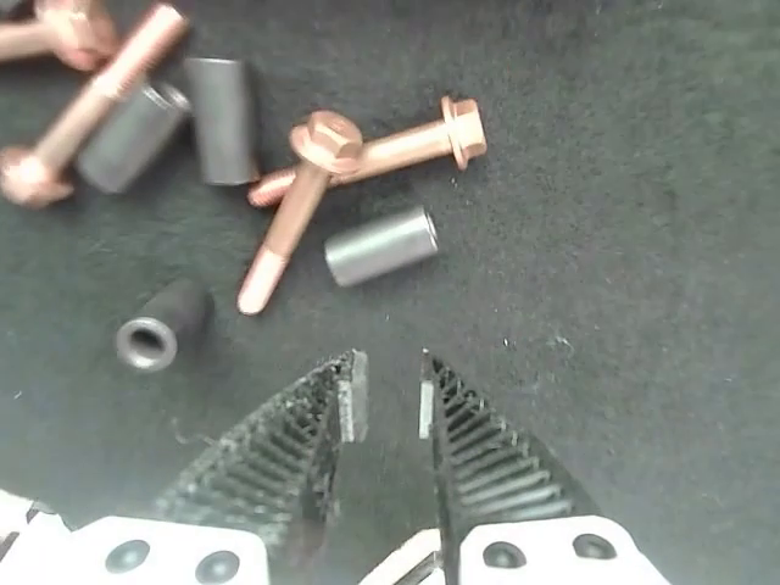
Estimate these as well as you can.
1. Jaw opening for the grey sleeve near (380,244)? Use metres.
About 0.018 metres, judging by the image.
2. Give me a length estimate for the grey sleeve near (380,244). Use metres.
0.039 metres end to end.
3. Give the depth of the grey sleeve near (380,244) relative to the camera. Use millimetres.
Depth: 185 millimetres.
